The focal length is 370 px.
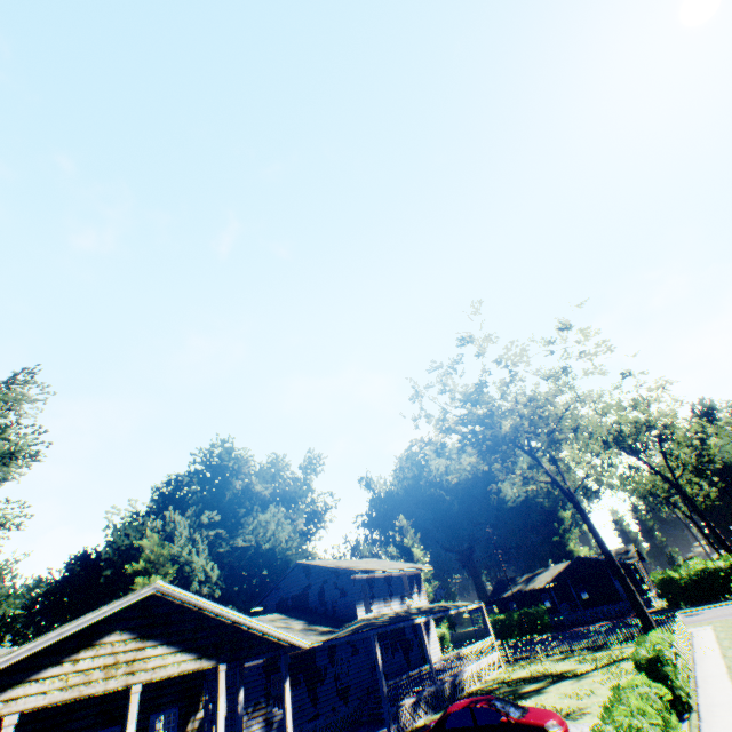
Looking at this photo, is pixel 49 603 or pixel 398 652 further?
pixel 49 603

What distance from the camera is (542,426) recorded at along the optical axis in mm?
27188

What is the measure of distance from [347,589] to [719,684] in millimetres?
20575

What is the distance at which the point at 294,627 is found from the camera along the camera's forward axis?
23.7 metres

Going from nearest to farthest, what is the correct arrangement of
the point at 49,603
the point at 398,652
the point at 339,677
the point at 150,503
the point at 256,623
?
the point at 256,623
the point at 339,677
the point at 398,652
the point at 49,603
the point at 150,503

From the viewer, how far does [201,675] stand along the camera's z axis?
14.9 metres

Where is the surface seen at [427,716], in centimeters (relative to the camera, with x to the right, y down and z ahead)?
(333, 1905, 1989)

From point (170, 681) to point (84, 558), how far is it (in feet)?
117

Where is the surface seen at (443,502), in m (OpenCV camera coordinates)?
(15.54, 27.52, 73.69)

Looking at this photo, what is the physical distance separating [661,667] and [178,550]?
1461 inches

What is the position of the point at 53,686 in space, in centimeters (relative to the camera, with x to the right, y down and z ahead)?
(-714, 733, 836)

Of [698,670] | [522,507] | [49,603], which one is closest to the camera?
[698,670]

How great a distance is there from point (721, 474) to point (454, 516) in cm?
5318

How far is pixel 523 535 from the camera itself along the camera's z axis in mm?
71625

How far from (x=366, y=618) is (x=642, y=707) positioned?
20642 millimetres

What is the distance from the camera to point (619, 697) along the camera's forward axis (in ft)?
31.8

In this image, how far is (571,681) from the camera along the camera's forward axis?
1994 centimetres

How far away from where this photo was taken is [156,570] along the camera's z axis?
105ft

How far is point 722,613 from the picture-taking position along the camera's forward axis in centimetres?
2780

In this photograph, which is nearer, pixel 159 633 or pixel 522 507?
pixel 159 633

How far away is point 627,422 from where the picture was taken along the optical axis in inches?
1950

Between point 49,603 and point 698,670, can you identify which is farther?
point 49,603

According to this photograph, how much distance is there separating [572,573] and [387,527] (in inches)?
1469
